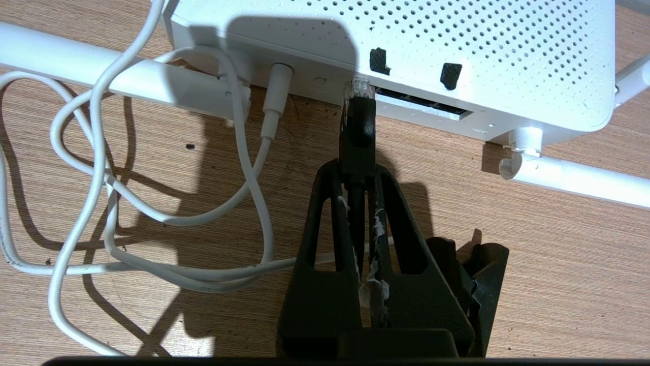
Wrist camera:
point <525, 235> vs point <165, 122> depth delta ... 3 centimeters.
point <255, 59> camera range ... 13 centimeters.
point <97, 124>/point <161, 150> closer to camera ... Point <97, 124>.
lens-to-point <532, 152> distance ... 15 centimeters.
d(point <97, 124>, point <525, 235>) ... 20 centimeters.
